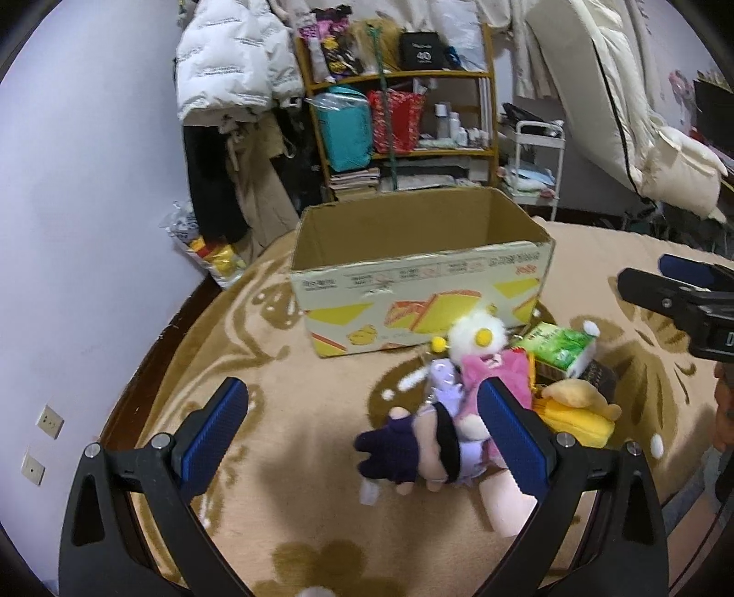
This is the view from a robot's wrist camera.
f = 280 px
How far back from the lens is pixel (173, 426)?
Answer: Around 25.6 cm.
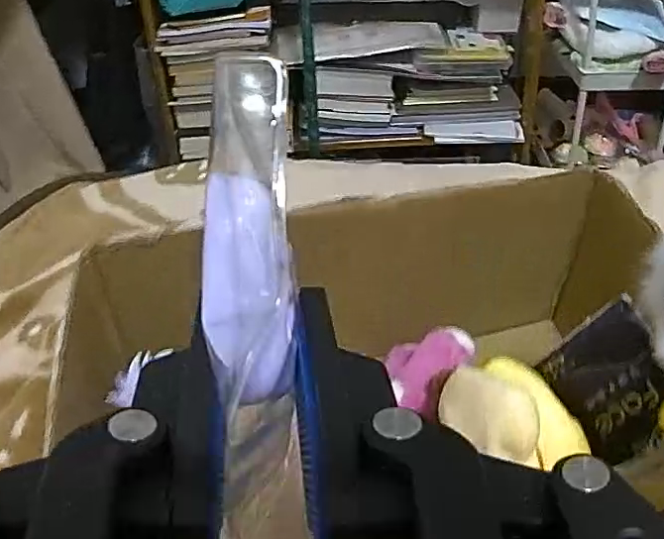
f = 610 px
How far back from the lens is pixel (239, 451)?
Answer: Around 9.9 cm.
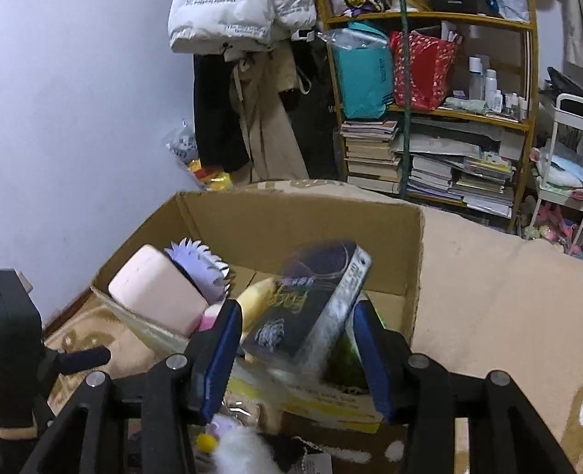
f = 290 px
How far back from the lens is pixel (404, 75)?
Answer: Around 71.1 cm.
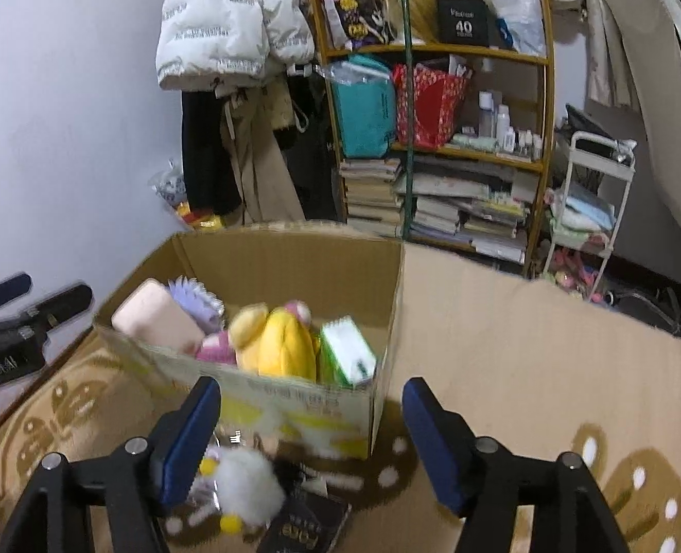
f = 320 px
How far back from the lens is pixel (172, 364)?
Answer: Around 19.4 cm.
